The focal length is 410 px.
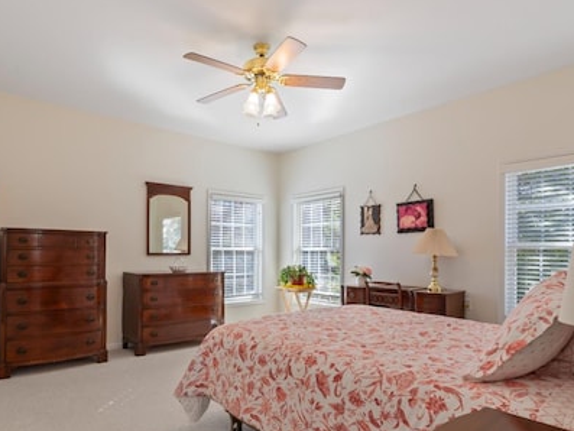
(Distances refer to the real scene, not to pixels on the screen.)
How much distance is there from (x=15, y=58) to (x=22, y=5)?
873mm

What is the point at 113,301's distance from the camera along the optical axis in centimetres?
457

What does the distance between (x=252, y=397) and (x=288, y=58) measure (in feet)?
7.00

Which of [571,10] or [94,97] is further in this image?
[94,97]

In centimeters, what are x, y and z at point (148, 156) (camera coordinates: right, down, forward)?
(-173, -71, 501)

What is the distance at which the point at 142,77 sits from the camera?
3.63 meters

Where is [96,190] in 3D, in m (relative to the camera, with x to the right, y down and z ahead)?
(-2.18, -0.28, 4.54)

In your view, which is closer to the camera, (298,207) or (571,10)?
(571,10)

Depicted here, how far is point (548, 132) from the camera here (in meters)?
3.70

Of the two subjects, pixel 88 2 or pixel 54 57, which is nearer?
pixel 88 2

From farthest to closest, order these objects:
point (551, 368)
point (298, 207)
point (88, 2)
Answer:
1. point (298, 207)
2. point (88, 2)
3. point (551, 368)

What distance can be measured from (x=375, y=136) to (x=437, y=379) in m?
3.90

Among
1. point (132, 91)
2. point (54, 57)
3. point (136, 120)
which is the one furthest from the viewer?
point (136, 120)

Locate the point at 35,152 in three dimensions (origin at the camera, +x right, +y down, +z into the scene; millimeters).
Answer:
(-2632, -646, 4156)

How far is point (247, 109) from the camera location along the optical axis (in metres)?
3.19

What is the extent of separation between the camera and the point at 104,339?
4053 mm

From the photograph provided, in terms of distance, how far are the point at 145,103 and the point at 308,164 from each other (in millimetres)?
2484

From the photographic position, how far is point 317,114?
15.3 ft

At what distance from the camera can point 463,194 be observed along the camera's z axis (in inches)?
167

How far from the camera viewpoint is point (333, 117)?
189 inches

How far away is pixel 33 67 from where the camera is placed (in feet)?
11.3

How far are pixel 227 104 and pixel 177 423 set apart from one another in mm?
3064

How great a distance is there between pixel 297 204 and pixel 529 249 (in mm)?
3109
